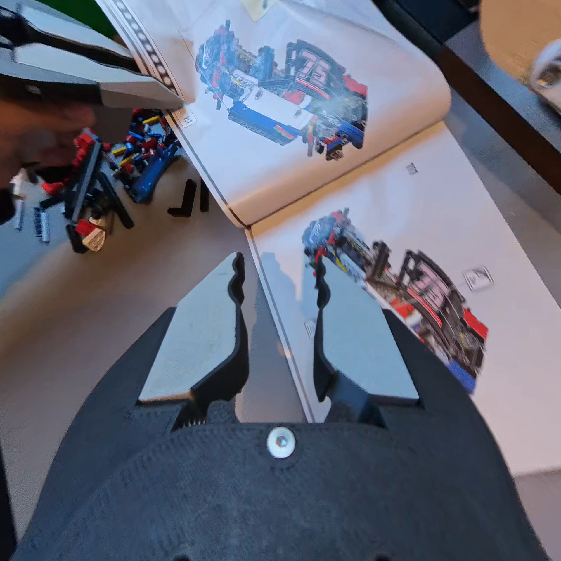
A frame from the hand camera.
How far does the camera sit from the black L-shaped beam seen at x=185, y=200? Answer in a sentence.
Relative to the camera, the black L-shaped beam seen at x=185, y=200 sits at a depth of 24.3 cm.
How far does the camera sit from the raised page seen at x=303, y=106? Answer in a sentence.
Relative to the camera, the raised page seen at x=303, y=106 sits at a depth of 19.4 cm.
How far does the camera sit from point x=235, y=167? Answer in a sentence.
Relative to the camera, point x=235, y=167 sits at a depth of 19.9 cm.
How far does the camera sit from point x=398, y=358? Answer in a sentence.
Relative to the camera, point x=398, y=358 sits at a depth of 7.3 cm.
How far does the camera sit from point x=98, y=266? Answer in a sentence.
Relative to the camera, point x=98, y=266 sits at a depth of 26.8 cm.
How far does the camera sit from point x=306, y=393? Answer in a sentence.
Relative to the camera, point x=306, y=393 sits at a depth of 19.5 cm.
